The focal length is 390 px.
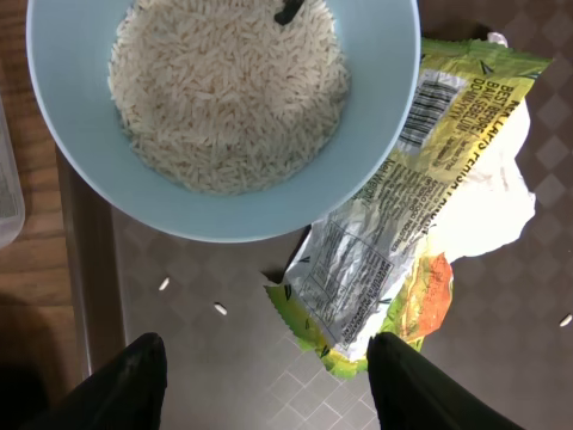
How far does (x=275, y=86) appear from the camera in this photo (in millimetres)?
153

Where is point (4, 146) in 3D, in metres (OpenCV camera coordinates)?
(-0.116, -0.028, 0.152)

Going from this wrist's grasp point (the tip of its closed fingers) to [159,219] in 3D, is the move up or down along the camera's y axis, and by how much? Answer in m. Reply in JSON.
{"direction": "up", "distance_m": 0.032}

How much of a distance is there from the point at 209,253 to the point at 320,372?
0.258ft

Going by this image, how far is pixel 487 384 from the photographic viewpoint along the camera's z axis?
0.196 metres

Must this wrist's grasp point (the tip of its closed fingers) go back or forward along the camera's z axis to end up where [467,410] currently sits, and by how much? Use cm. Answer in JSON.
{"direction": "back", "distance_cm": 3.5}

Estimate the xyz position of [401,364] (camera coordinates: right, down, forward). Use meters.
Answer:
(0.022, 0.029, 0.076)

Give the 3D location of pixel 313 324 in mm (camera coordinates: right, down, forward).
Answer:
(11, 47, 168)

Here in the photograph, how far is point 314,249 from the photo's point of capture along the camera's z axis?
0.177 m

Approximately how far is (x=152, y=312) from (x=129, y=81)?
0.101 meters

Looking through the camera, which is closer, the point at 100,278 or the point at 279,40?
the point at 279,40

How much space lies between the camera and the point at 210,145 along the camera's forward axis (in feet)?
0.517

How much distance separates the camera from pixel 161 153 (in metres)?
0.154

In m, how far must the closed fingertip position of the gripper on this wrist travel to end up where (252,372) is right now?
0.100

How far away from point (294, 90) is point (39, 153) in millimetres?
113

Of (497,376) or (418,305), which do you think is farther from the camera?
(497,376)

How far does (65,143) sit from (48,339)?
10.9 cm

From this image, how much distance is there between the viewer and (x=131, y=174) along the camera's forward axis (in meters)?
0.140

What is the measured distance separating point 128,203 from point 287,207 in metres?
0.055

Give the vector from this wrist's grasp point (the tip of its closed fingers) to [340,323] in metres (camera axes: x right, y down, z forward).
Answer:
(0.027, 0.009, 0.060)

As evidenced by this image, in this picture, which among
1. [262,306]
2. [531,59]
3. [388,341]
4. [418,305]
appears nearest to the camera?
[388,341]

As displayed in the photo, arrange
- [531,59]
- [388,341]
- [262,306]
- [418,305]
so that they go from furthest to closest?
[262,306] → [418,305] → [531,59] → [388,341]

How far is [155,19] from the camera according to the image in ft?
0.482

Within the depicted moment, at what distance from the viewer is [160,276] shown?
0.175 metres

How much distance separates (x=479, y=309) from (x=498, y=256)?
0.027 m

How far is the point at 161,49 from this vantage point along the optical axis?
147 millimetres

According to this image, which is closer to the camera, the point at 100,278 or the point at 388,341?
the point at 388,341
